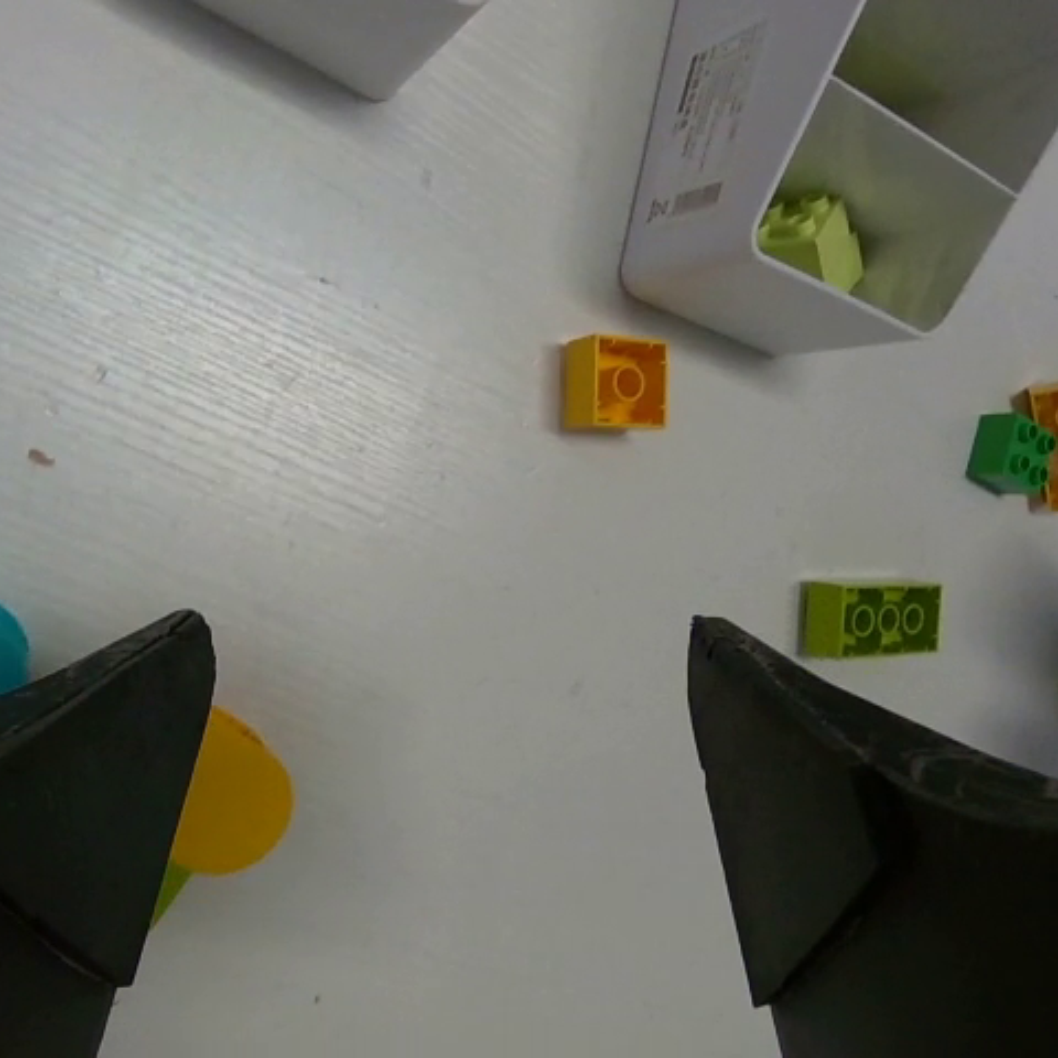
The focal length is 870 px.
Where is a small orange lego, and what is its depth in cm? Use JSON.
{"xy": [613, 375], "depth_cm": 30.5}
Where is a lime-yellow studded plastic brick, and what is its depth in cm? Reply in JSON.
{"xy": [849, 618], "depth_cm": 36.6}
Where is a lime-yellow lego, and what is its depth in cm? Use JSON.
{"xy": [805, 232], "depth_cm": 29.9}
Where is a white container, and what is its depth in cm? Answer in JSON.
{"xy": [966, 120], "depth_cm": 30.9}
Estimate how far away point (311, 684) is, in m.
0.285
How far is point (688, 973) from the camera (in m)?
0.364
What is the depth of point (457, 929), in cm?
31.4
